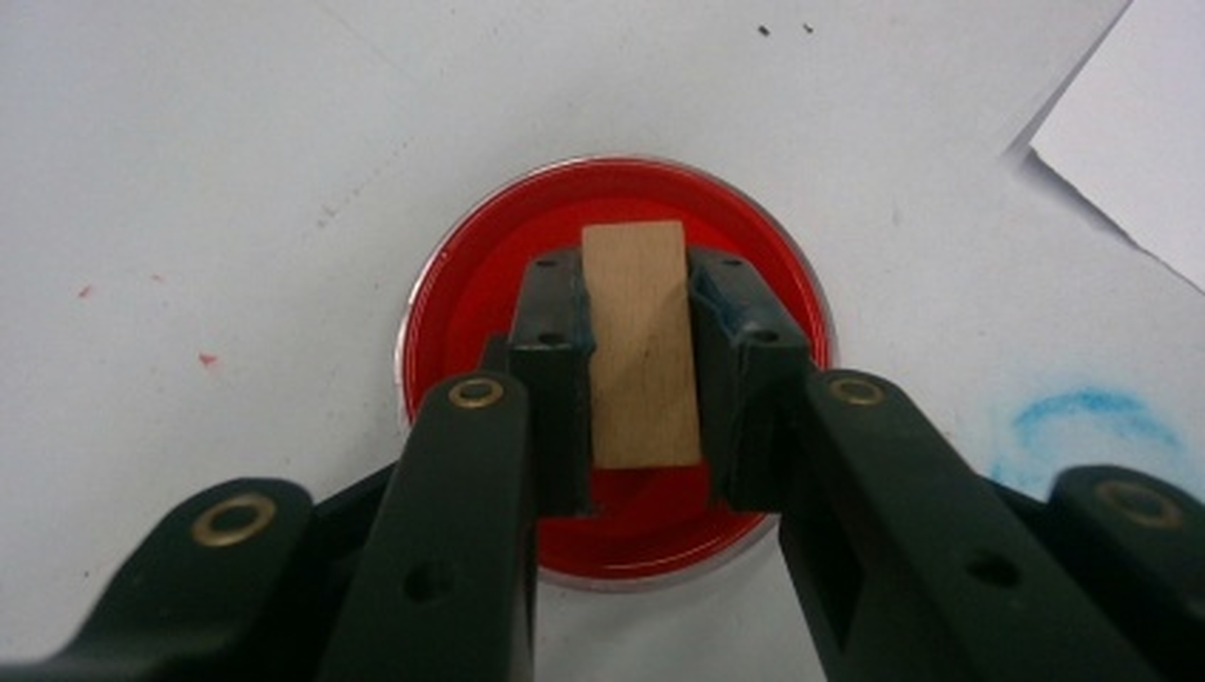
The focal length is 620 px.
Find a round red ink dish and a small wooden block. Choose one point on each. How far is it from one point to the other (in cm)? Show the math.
Round red ink dish: at (657, 535), depth ≈ 10.5 cm
Small wooden block: at (635, 251), depth ≈ 9.5 cm
Difference in the image plane ≈ 4.7 cm
Depth difference = 10.5 - 9.5 = 1.0 cm
Distance = √(difference in the image plane² + depth difference²) = √(4.7² + 1.0²) = 4.8 cm
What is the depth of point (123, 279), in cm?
13.1
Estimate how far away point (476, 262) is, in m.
0.116
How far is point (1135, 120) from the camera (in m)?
0.129
